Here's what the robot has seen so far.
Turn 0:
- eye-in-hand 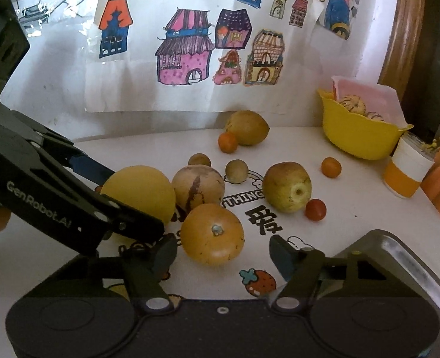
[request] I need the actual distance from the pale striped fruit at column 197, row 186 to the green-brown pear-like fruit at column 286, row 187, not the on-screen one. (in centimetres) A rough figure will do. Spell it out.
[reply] Eight centimetres.
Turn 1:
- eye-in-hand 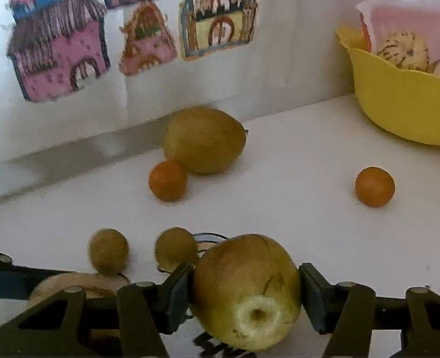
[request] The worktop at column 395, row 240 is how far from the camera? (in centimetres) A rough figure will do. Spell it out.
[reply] Twenty-one centimetres.
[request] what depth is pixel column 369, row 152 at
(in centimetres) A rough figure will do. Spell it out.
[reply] Thirty centimetres.
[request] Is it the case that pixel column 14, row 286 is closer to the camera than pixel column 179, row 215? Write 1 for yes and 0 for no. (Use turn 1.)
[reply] 1
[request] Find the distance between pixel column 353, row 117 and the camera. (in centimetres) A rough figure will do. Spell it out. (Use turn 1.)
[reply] Thirty-six centimetres.
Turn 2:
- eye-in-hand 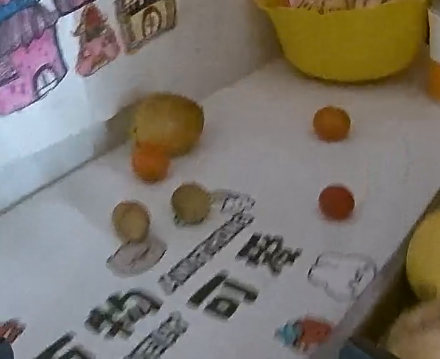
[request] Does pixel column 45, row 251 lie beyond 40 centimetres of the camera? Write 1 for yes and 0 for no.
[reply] 0
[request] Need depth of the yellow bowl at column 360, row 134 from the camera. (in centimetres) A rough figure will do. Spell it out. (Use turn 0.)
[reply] Thirty-three centimetres.
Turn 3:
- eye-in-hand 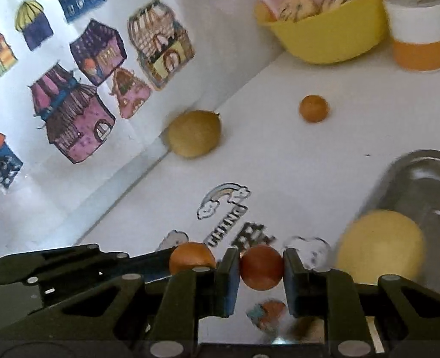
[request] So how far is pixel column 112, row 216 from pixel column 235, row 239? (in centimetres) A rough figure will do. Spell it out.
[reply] Eighteen centimetres.
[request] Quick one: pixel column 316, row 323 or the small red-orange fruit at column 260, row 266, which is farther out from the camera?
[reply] Pixel column 316, row 323.
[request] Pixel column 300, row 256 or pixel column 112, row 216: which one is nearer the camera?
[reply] Pixel column 300, row 256.
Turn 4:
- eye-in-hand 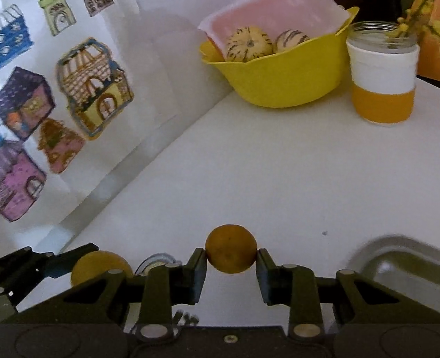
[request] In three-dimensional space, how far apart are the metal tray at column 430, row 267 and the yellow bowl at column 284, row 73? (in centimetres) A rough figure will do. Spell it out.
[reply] Twenty-three centimetres.
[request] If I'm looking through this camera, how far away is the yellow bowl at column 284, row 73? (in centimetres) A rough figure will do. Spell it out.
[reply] Twenty-six centimetres.
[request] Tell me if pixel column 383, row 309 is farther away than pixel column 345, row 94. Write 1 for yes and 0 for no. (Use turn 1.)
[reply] 0
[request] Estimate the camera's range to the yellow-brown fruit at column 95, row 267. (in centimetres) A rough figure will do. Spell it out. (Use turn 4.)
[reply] Eighteen centimetres.
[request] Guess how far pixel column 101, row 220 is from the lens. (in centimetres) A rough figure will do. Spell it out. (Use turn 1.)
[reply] Twenty-three centimetres.
